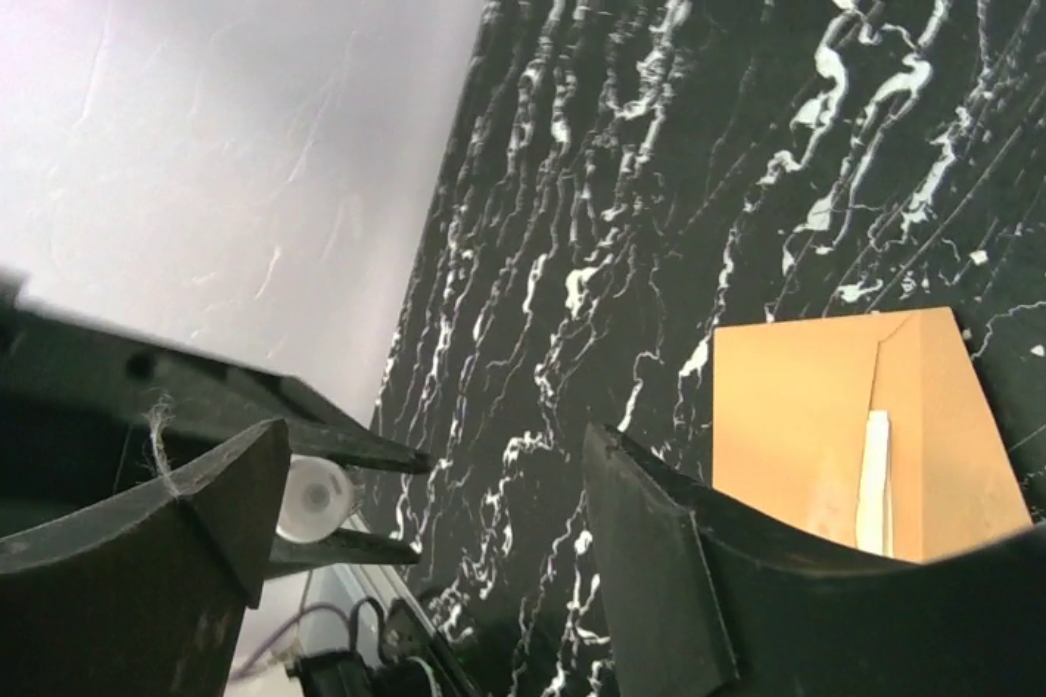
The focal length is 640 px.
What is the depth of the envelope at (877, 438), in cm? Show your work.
True span: about 13.9 cm
Endpoints: (714, 454), (995, 428)
Span in the image = sqrt((995 - 714)^2 + (454 - 428)^2) = 282 px
Distance = focal length * true span / span in the image = 640 * 13.9 / 282 = 31.5 cm
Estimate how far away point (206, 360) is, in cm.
18.5
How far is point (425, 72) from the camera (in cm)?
69.0
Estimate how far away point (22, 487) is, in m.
0.163
